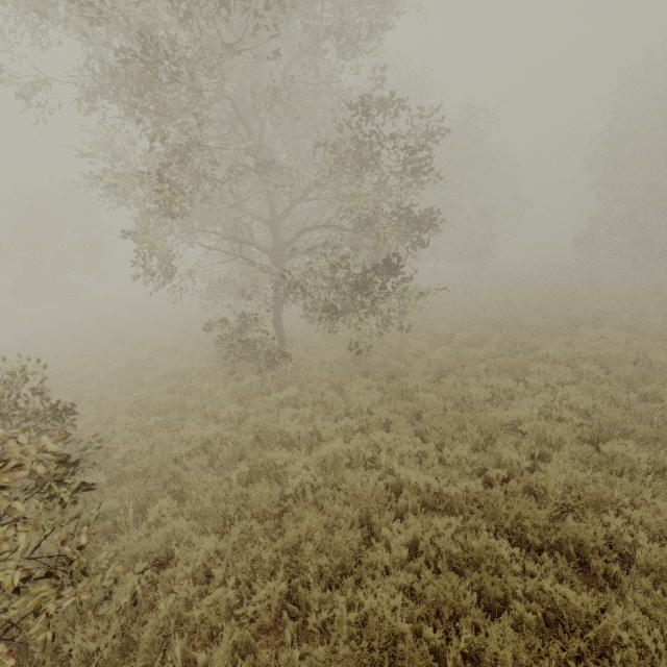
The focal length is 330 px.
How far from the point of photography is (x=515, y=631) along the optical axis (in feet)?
12.8

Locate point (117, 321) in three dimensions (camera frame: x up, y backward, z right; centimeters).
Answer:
(82, -2281, -1479)

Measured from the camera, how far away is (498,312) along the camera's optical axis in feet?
57.8

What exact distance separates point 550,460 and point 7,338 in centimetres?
3232

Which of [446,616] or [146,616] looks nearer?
[446,616]

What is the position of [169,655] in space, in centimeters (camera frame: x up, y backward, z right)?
(-378, -392, -193)

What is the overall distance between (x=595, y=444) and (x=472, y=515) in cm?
359

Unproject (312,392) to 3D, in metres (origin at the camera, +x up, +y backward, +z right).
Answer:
(-1.77, -10.05, -0.64)

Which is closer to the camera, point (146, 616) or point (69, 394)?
point (146, 616)

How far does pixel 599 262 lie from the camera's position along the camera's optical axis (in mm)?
33031

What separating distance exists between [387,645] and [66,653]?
11.8 ft

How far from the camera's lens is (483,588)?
14.2ft

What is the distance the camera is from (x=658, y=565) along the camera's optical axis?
161 inches

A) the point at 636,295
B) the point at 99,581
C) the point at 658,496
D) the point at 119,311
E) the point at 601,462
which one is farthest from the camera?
the point at 119,311

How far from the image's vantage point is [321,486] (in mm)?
5992

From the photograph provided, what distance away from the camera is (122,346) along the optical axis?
16484 millimetres

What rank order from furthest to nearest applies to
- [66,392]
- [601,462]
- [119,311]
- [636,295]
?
1. [119,311]
2. [636,295]
3. [66,392]
4. [601,462]

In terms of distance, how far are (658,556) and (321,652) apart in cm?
434

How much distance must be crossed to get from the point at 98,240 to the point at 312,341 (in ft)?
87.2

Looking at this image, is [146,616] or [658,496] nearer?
[146,616]

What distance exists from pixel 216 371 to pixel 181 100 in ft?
28.4

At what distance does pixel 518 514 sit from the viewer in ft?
16.6
